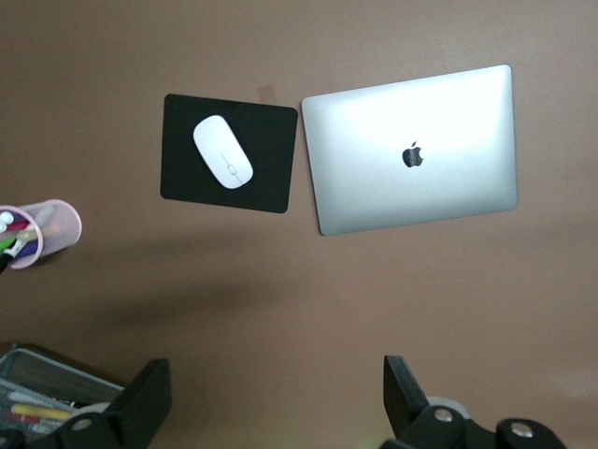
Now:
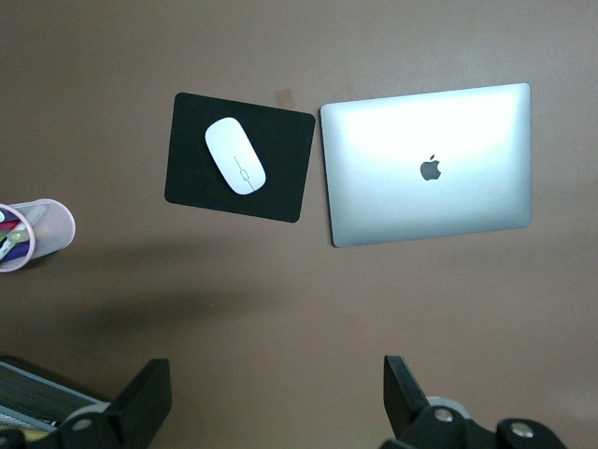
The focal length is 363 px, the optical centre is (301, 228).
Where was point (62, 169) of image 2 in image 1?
[66, 172]
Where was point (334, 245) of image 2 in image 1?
[321, 234]
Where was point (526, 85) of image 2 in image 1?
[507, 67]
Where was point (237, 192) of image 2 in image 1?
[227, 186]
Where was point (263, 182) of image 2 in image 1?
[250, 176]
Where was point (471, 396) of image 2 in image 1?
[464, 376]
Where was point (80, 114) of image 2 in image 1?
[79, 120]
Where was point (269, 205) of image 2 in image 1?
[258, 197]
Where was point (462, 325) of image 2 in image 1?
[451, 307]
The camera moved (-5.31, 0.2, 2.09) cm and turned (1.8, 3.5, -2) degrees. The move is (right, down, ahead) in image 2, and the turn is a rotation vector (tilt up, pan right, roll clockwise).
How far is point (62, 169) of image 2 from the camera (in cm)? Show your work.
In image 1: (66, 172)
Lens distortion: small
Without the rotation = (66, 172) rotated by (-1.8, -3.5, 2) degrees = (36, 173)
Disparity in x = 36 − 62 = -26 px
Pixels from centre = 36 − 301 = -265 px
Depth = (focal length × move right − pixels from centre × move ahead) / disparity = (363 × (-5.31) − (-265) × 2.09) / (-26) = (-1927.53 − (-553.85)) / (-26) = -1373.68 / (-26) = 52.8 cm
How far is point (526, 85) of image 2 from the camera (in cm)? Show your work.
In image 1: (507, 67)
Lens distortion: small
Without the rotation = (507, 67) rotated by (-1.8, -3.5, 2) degrees = (481, 92)
Disparity in x = 481 − 526 = -45 px
Pixels from centre = 481 − 301 = 180 px
Depth = (focal length × move right − pixels from centre × move ahead) / disparity = (363 × (-5.31) − 180 × 2.09) / (-45) = (-1927.53 − 376.2) / (-45) = -2303.73 / (-45) = 51.2 cm
